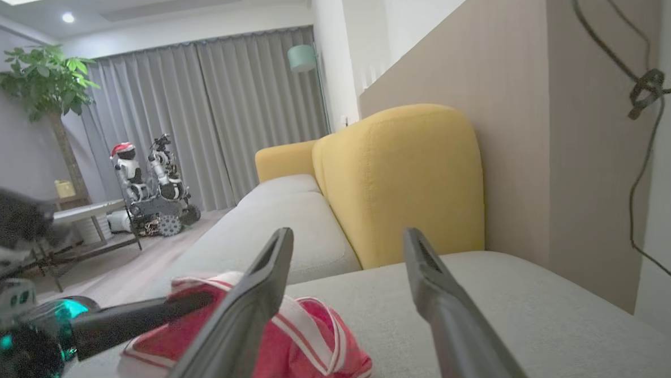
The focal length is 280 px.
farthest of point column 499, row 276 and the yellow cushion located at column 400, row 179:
yellow cushion located at column 400, row 179
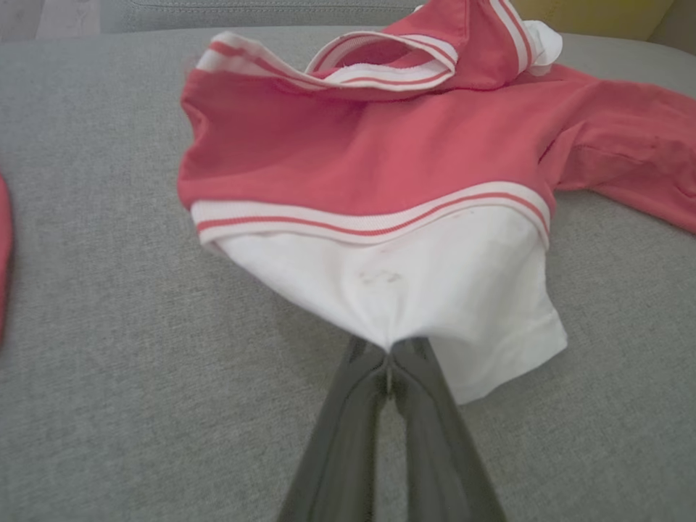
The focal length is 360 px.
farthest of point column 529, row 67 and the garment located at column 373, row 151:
point column 529, row 67
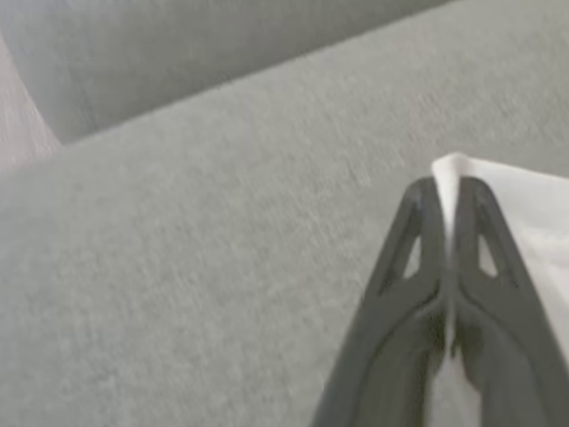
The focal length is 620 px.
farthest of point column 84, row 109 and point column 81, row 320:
point column 84, row 109
